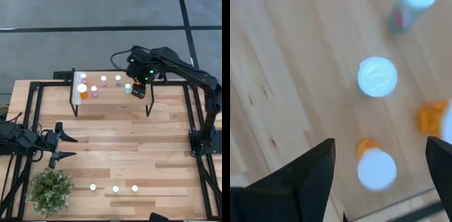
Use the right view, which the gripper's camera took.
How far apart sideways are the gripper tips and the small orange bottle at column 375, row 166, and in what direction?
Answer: left by 0.2 cm
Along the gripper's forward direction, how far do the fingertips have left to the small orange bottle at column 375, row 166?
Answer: 1.6 cm
